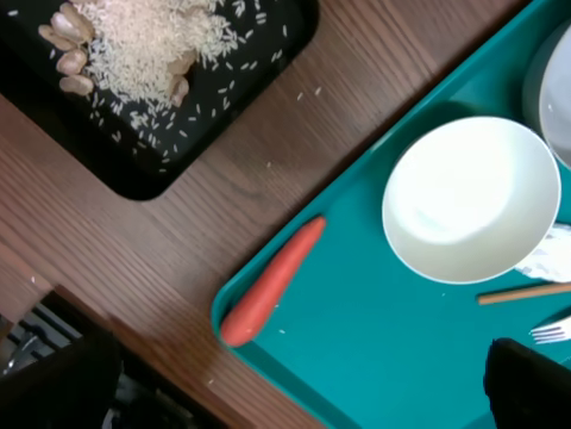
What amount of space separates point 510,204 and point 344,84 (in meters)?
0.154

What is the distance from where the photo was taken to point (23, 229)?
33.2 cm

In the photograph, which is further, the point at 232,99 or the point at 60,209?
the point at 60,209

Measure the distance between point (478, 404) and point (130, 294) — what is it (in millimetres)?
353

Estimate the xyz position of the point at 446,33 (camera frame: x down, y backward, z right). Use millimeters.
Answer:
(-126, -263, 113)

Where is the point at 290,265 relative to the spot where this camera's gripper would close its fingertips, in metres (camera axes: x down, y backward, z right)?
(0.006, -0.215, 0.001)

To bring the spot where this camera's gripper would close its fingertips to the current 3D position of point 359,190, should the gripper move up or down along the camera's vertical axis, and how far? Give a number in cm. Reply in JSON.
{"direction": "up", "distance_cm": 5.3}

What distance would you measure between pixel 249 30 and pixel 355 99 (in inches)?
3.48

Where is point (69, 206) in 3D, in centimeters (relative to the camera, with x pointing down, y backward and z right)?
(-0.6, -32.3, -17.6)

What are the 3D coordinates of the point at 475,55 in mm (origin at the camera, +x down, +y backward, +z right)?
(-106, -251, 127)

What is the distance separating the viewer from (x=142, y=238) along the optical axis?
1.086 feet

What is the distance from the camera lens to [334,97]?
0.928 feet

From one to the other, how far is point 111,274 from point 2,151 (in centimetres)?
12.7

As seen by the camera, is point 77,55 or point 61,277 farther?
point 61,277

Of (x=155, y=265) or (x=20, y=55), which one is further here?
(x=155, y=265)

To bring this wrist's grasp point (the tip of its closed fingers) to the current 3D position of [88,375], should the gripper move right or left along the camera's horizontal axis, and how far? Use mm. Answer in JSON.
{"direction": "left", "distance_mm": 46}

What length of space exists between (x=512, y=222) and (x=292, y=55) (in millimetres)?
203

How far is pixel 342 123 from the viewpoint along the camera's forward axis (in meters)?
0.289

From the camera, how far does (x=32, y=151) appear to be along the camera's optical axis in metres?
0.308

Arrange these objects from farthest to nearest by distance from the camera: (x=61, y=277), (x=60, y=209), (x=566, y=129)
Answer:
1. (x=61, y=277)
2. (x=60, y=209)
3. (x=566, y=129)

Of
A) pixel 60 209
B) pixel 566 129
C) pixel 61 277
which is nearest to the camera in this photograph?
pixel 566 129

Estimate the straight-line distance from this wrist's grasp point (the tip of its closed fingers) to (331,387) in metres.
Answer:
0.314

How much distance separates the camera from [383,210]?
0.259 m

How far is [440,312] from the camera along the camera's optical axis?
33.8cm

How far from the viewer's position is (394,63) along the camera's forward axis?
0.272 metres

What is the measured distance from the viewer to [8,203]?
0.324 m

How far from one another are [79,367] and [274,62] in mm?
241
